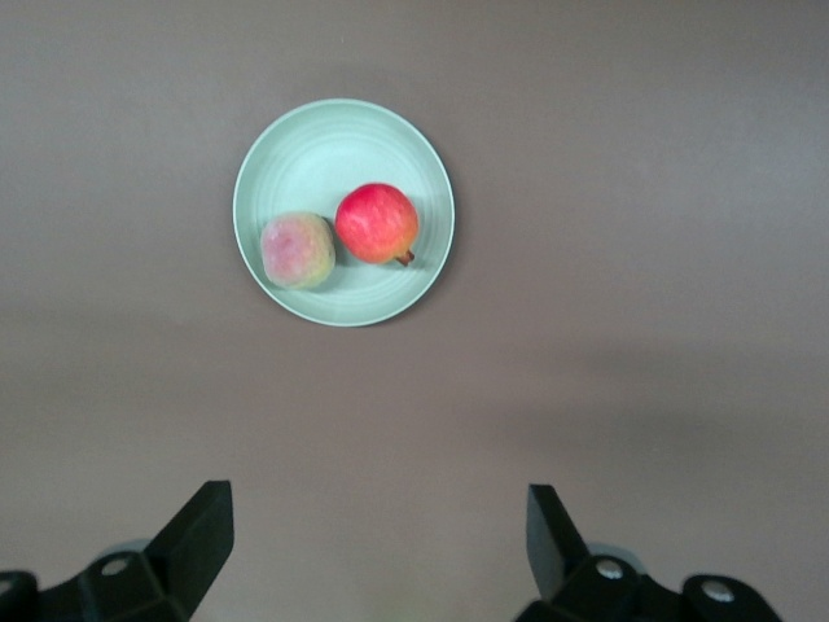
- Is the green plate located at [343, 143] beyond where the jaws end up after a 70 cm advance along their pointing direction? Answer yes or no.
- no
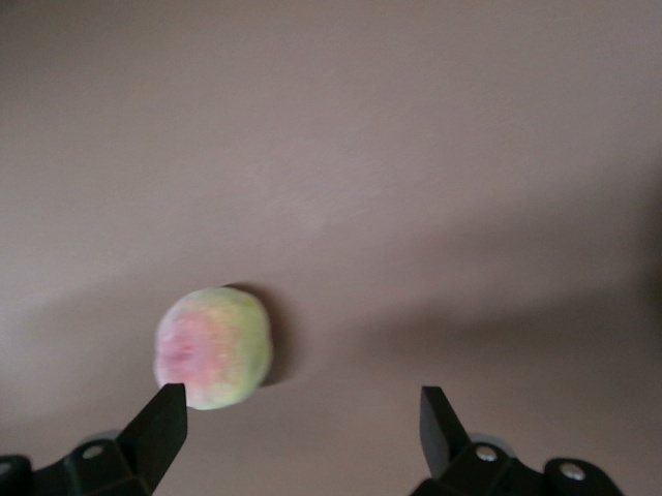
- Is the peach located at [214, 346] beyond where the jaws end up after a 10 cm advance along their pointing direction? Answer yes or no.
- no
